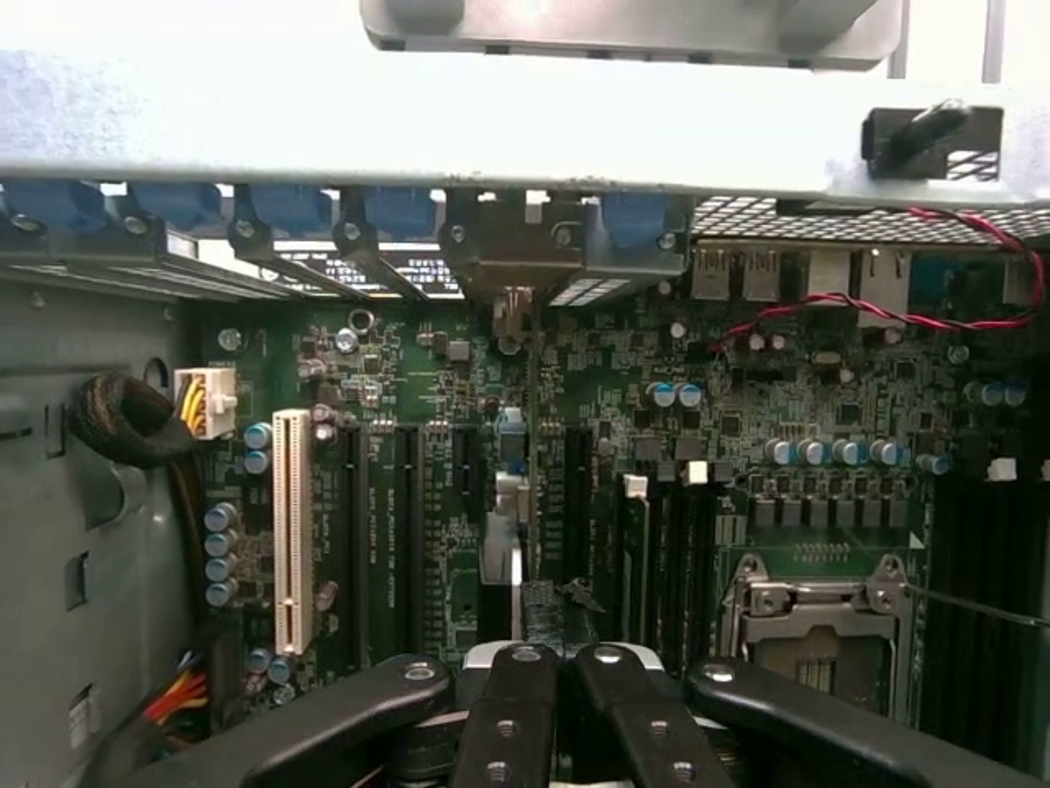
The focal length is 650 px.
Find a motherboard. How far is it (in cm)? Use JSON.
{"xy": [676, 483], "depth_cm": 23.5}
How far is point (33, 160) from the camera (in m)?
0.081
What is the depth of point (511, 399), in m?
0.237
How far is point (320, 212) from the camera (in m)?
0.114
